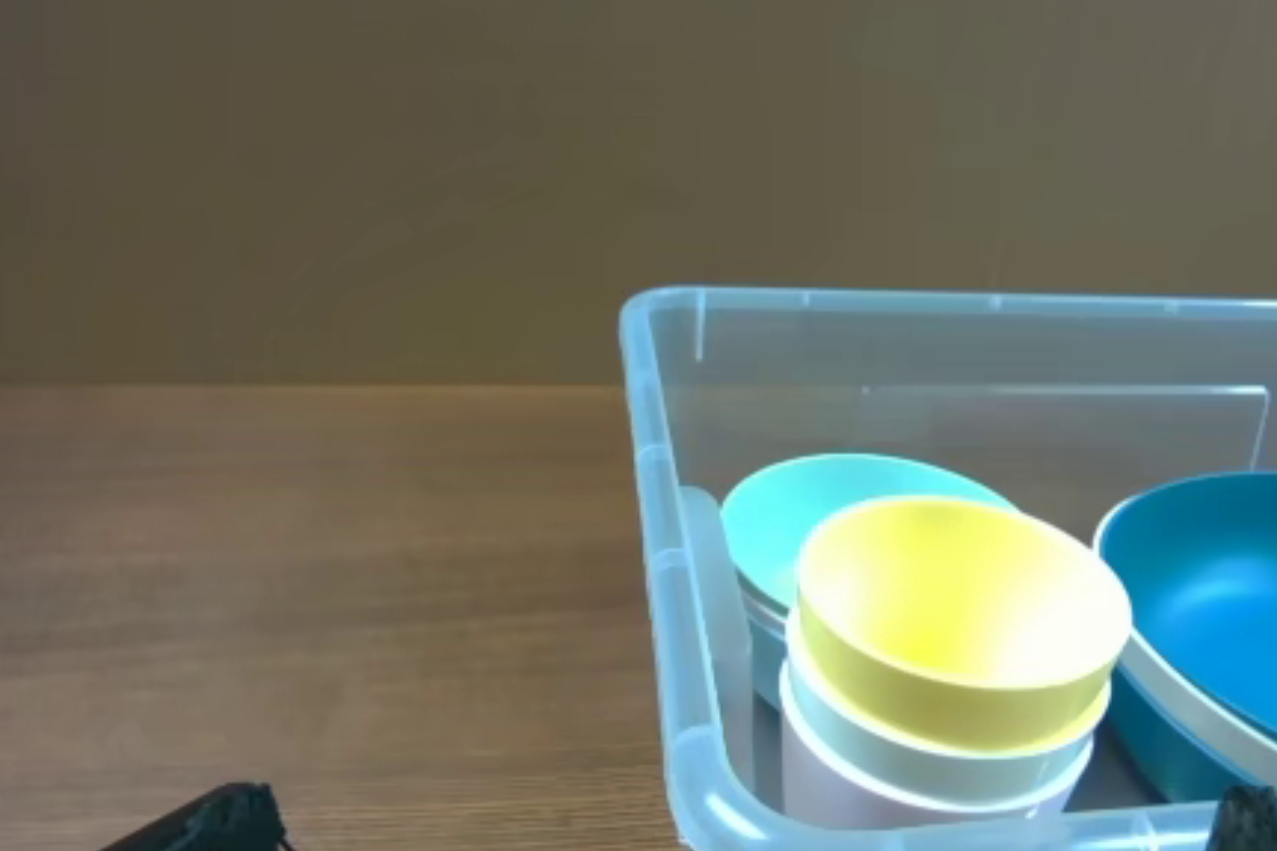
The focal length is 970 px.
Left or right: which direction should I push the yellow cup to widen its gap from the photo's centre line?
right
If the robot kept only the left half of the image, would the yellow cup still be visible?
no
